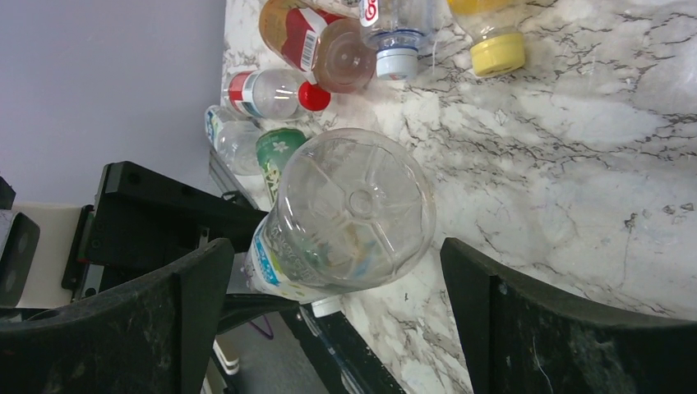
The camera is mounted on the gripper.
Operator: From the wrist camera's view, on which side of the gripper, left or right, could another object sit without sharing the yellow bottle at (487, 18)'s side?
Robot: left
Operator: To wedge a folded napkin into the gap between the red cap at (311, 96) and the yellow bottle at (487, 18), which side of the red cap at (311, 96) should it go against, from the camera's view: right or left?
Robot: right
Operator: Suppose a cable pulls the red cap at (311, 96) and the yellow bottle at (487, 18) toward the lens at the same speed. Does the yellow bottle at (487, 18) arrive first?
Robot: yes
